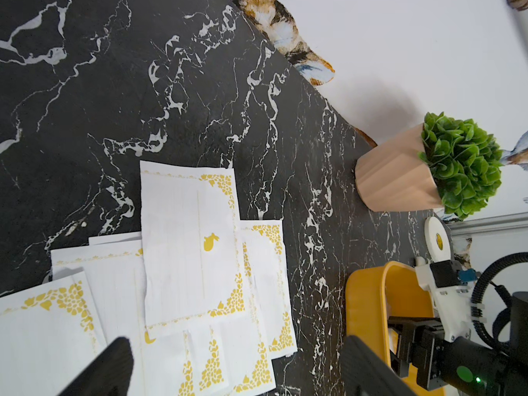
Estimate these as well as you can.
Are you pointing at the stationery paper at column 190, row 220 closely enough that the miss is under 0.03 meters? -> Nope
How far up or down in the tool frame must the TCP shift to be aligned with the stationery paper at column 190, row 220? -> 0.040 meters down
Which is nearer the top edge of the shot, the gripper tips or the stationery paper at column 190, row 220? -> The stationery paper at column 190, row 220
